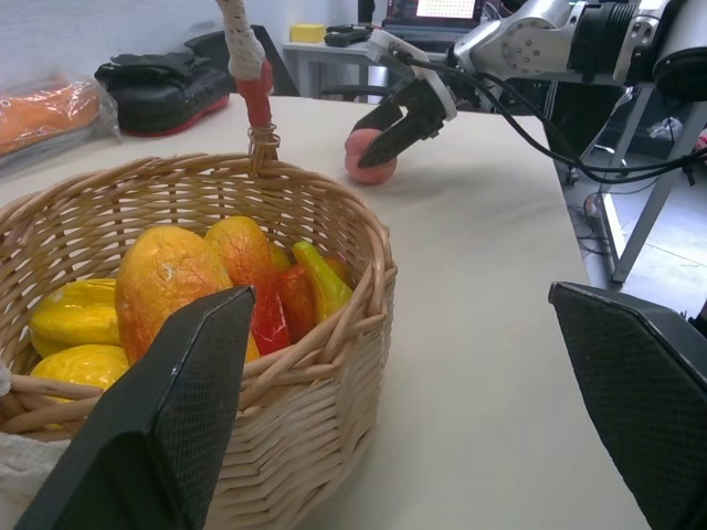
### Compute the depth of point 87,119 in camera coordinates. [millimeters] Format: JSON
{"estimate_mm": 564}

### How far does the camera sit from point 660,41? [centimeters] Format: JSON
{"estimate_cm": 35.1}

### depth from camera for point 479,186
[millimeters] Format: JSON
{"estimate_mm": 467}

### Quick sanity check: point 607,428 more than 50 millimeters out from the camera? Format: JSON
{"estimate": true}

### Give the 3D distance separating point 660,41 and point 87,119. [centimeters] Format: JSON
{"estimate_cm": 63.4}

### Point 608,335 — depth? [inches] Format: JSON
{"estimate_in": 3.1}

